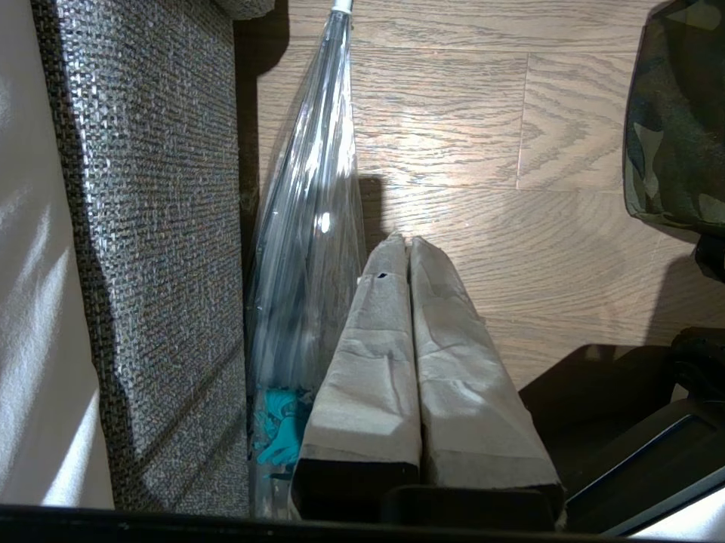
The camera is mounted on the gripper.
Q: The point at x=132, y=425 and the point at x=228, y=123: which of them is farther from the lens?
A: It's the point at x=228, y=123.
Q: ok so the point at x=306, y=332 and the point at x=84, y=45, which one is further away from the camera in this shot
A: Probably the point at x=306, y=332.
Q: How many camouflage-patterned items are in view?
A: There is one camouflage-patterned item.
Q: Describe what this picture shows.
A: Looking down at a wooden floor, the gripper's two pale, wrapped fingers point toward the floor beside a clear folded umbrella, a grey woven-fabric piece of furniture and a camouflage item.
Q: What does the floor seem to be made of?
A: Wood or wood-look planks.
